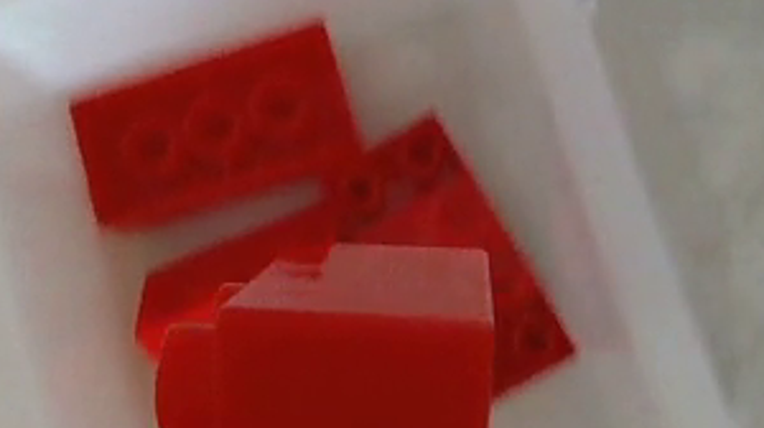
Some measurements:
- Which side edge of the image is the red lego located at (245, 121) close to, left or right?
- left
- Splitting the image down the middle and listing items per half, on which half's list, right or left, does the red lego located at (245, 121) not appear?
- right
